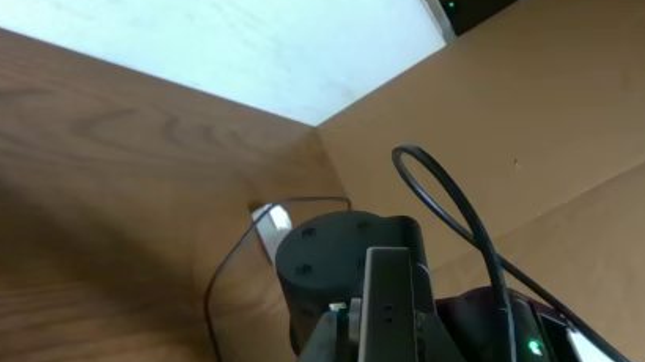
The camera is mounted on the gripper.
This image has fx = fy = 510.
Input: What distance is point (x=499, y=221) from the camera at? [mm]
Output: 977 millimeters
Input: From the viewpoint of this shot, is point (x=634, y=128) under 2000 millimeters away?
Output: Yes
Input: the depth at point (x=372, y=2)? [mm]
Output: 768 millimeters
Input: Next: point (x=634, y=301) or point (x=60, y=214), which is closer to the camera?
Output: Point (x=60, y=214)
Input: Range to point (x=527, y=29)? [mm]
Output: 960 millimeters
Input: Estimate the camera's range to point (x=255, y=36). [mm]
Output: 735 millimeters
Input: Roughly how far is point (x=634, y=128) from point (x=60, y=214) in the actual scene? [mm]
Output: 904 millimeters
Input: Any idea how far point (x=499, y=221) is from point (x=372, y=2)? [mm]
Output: 493 millimeters
